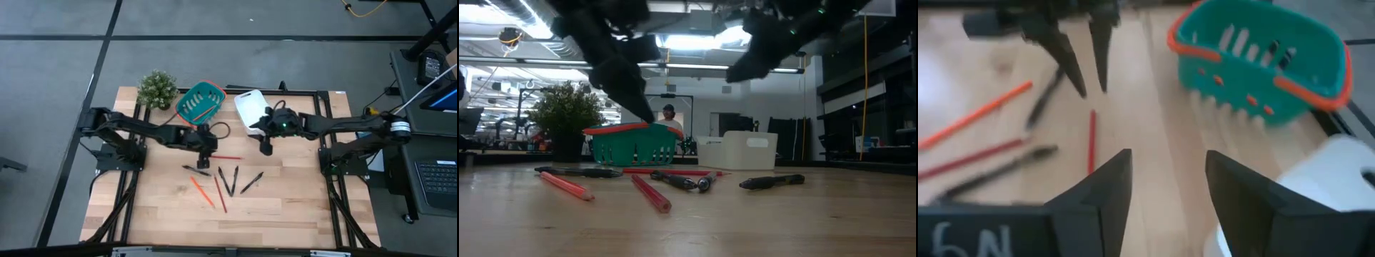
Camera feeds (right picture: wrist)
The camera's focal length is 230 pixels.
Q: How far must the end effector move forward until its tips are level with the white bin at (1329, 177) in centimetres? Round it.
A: 14cm.
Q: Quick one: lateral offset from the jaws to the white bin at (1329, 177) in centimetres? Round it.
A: 21cm to the right.
